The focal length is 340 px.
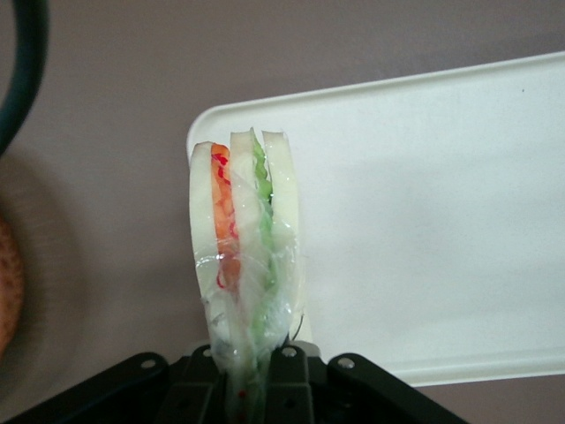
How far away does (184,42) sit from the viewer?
29.5 cm

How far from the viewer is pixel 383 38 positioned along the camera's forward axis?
0.28 metres

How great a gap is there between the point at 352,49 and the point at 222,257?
0.779 feet

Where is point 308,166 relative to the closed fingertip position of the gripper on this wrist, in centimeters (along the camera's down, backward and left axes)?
(-9.5, -13.1, -3.2)

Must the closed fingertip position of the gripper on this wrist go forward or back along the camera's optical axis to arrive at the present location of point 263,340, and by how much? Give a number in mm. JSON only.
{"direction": "back", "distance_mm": 47}

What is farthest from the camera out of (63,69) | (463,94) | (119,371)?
(63,69)

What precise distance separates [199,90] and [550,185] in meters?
0.31

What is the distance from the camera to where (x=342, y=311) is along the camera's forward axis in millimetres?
307

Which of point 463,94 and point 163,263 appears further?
point 163,263

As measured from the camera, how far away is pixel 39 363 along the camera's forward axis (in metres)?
0.33

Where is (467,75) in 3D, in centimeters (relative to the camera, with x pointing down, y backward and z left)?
(-11.6, -27.9, -15.0)

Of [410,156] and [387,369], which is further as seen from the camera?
[387,369]

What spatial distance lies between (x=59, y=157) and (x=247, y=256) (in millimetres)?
279

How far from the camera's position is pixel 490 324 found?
11.81 inches

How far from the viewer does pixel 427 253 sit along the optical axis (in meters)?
0.30

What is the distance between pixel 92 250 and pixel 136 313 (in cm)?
7.2

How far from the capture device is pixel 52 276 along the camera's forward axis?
12.77 inches

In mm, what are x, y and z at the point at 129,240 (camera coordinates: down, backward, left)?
(22, -317, 144)

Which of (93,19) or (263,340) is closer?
(263,340)

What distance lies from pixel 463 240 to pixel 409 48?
0.17 meters

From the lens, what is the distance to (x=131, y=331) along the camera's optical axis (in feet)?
1.07

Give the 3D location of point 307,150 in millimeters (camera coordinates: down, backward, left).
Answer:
(-57, -294, -19)

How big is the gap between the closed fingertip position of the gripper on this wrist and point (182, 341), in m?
0.19

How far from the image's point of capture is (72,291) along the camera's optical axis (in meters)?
0.33

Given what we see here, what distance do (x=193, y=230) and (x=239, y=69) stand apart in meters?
0.21

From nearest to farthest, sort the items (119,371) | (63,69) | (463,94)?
(119,371), (463,94), (63,69)

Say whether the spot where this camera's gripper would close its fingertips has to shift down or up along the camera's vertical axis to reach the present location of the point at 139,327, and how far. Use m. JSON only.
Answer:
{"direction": "down", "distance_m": 0.053}
